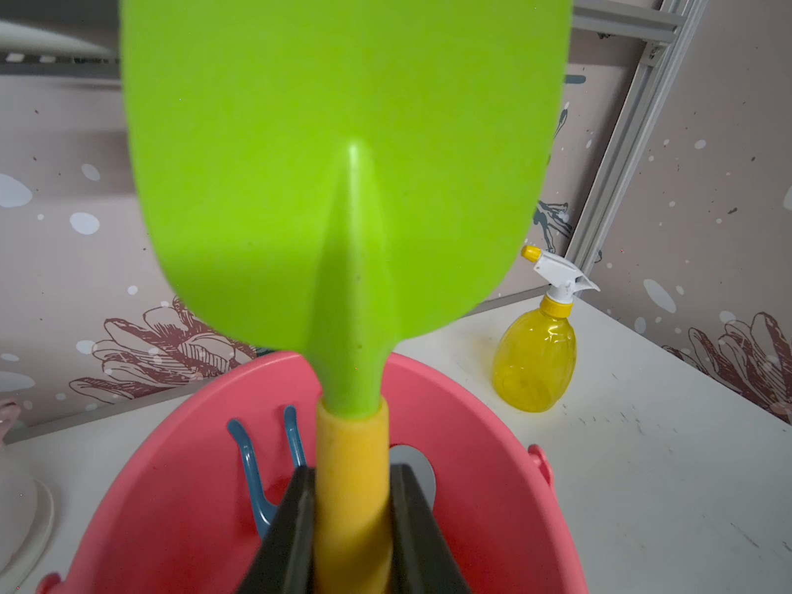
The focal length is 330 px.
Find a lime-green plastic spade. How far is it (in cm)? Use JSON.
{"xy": [343, 132], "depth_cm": 5.4}
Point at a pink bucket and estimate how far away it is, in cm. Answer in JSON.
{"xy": [172, 539], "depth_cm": 17.4}
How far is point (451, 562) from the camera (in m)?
0.062
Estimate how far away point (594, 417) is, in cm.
42.6
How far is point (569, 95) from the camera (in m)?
0.549
